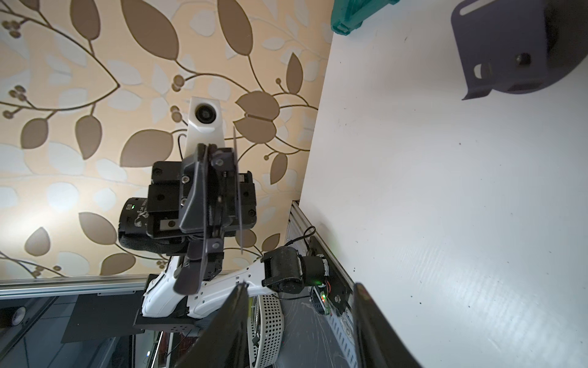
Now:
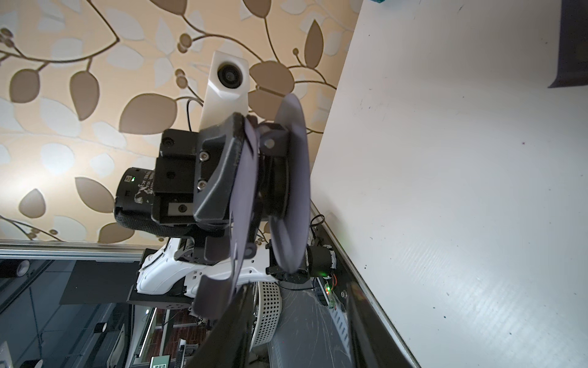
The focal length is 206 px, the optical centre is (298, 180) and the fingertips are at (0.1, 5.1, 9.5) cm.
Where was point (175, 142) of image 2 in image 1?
[163, 171]
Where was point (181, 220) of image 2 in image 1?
[171, 233]
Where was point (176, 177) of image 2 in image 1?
[165, 198]
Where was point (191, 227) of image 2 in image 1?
[185, 243]
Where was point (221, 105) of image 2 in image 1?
[200, 137]
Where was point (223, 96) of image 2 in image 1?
[201, 130]
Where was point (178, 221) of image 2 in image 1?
[168, 235]
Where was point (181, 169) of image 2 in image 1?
[169, 191]
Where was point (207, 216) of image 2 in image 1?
[189, 226]
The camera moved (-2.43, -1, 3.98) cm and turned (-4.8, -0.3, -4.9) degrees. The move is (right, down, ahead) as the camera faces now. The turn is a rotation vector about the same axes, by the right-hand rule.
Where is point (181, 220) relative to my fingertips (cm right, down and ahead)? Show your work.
In image 1: (171, 233)
Lens distortion: small, but non-square pixels can throw off triangulation
Depth ≈ 18.4 cm
Right of the camera ≈ -10.4 cm
Down from the camera ≈ 3.3 cm
From the fingertips = (right, down, depth) - fingertips = (-10.4, 3.3, 18.4) - (0.1, 5.1, 9.5) = (-10.5, -1.8, 8.9) cm
Would the fingertips close on that exact spot? no
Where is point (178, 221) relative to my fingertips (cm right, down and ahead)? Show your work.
In image 1: (168, 235)
Lens distortion: small, but non-square pixels can throw off triangulation
Depth ≈ 18.3 cm
Right of the camera ≈ -10.7 cm
Down from the camera ≈ 3.4 cm
From the fingertips = (right, down, depth) - fingertips = (-10.7, 3.4, 18.3) - (0.1, 5.1, 9.5) = (-10.8, -1.7, 8.8) cm
Would the fingertips close on that exact spot? no
